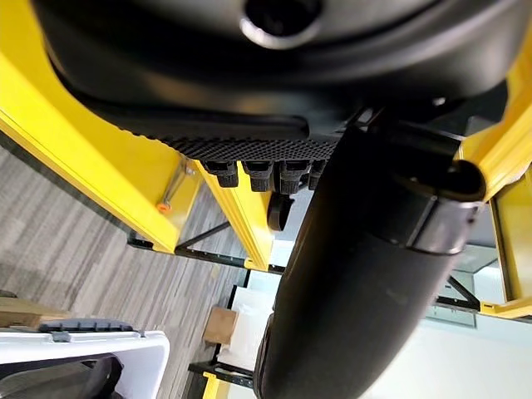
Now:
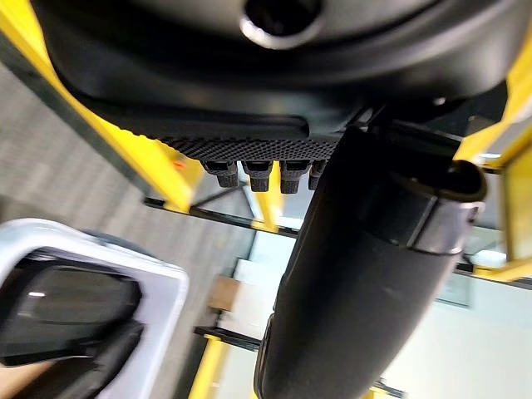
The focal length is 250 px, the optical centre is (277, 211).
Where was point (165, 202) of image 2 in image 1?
[151, 243]
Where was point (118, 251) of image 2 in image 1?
[85, 340]
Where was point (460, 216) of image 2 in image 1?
on the gripper
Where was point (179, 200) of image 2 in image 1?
[166, 242]
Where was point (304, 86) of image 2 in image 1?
on the gripper
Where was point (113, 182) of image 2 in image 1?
[96, 227]
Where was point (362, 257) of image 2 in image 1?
on the gripper
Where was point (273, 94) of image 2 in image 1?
on the gripper
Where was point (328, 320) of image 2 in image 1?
on the gripper
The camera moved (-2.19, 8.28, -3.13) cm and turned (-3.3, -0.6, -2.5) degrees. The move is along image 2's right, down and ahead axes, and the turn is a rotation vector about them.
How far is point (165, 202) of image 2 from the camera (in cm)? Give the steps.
Match in image 1: (151, 243)
Lens distortion: small
Corrected for the turn = (151, 243) rotated by (3.3, 0.6, 2.5) degrees = (154, 223)
Disparity in y = 223 - 202 = 21 px
Pixels from centre = 223 - 211 = 12 px
Depth = (focal length * move down - pixels from centre * move ahead) / disparity = (250 * 8.28 - 12 * (-3.13)) / 21 = (2070 - (-37.56)) / 21 = 2107.56 / 21 = 100.4 cm
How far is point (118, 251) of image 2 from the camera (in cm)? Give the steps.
Match in image 1: (85, 340)
Lens distortion: small
Corrected for the turn = (85, 340) rotated by (3.3, 0.6, 2.5) degrees = (89, 313)
Disparity in y = 313 - 251 = 62 px
Pixels from centre = 313 - 211 = 102 px
Depth = (focal length * move down - pixels from centre * move ahead) / disparity = (250 * 8.28 - 102 * (-3.13)) / 62 = (2070 - (-319.26)) / 62 = 2389.26 / 62 = 38.5 cm
